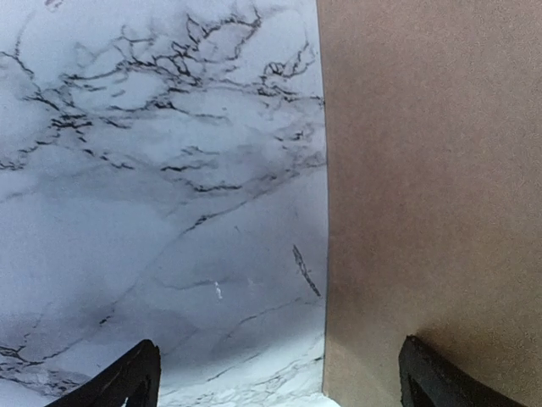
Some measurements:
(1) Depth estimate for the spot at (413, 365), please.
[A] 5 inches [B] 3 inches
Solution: B
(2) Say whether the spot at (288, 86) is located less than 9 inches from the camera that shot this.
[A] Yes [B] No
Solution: A
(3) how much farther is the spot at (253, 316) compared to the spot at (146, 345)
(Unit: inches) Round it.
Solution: 1 inch
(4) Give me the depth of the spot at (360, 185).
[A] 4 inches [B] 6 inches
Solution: A
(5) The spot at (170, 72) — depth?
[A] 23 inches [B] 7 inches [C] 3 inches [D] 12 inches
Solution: C
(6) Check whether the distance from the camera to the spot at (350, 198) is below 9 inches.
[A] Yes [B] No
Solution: A
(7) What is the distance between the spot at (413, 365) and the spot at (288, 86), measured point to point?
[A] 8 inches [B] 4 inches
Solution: B
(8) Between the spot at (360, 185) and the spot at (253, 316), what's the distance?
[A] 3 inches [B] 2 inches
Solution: A
